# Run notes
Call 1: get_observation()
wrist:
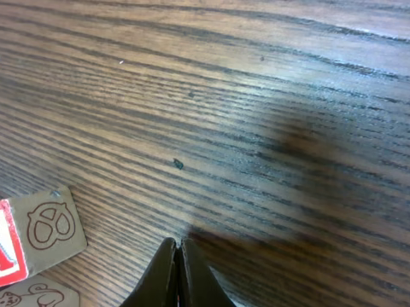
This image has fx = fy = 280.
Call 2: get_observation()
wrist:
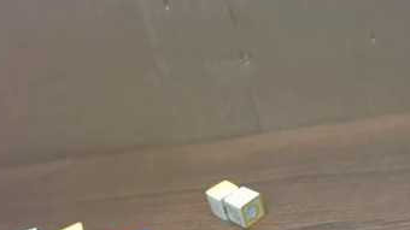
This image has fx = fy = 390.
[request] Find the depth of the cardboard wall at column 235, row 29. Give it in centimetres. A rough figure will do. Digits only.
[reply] 60
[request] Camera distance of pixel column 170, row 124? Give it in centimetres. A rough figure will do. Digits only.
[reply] 70
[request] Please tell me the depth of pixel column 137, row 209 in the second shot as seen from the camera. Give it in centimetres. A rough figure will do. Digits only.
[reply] 53
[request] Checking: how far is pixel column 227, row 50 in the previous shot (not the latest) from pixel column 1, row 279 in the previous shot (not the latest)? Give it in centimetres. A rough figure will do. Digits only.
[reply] 12
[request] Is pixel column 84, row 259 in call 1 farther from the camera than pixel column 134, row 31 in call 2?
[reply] No
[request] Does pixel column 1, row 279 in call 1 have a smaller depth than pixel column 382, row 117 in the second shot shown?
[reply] Yes
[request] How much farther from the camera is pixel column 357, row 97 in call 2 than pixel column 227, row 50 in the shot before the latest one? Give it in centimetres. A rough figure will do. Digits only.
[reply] 48
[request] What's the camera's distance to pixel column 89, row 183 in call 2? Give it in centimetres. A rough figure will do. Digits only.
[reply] 66
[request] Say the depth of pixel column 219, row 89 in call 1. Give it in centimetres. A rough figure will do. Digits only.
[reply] 10
